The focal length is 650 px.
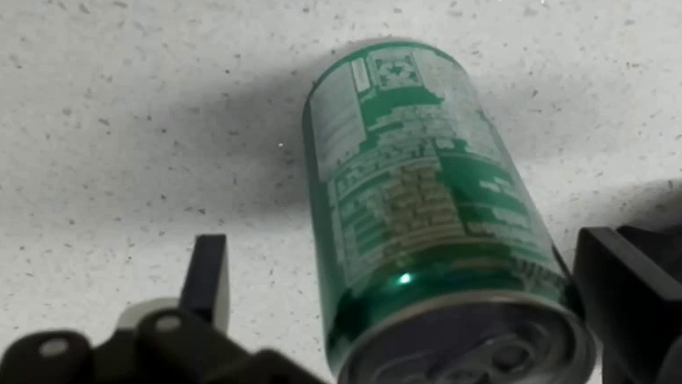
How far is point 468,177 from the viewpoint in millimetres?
151

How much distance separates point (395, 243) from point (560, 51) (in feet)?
0.35

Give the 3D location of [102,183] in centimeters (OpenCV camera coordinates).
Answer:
(-8.5, -0.3, 22.5)

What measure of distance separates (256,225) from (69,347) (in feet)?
0.47

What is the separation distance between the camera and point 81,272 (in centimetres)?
25.3

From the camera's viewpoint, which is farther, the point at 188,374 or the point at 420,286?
the point at 420,286

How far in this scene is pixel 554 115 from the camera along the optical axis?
226mm

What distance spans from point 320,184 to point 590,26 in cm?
10.1

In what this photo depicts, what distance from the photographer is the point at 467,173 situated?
15.2 cm

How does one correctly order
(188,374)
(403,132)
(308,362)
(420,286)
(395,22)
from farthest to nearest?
(308,362) → (395,22) → (403,132) → (420,286) → (188,374)

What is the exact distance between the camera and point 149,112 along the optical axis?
207mm

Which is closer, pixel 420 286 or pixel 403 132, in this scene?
pixel 420 286

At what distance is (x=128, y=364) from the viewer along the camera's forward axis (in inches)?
4.31

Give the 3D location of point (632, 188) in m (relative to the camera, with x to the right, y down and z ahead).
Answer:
(0.107, -0.001, 0.252)

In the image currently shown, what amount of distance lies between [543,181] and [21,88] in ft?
0.60

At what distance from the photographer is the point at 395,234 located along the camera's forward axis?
14.0 cm

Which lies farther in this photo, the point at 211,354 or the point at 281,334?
the point at 281,334

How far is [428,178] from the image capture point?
0.15 metres

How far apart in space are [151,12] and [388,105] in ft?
0.25

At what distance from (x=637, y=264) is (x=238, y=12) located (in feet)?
0.40

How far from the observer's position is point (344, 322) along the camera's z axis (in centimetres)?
13.6

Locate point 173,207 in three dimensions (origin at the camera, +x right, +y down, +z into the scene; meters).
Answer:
(-0.062, 0.006, 0.235)

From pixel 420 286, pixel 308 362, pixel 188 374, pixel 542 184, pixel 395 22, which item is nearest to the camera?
pixel 188 374
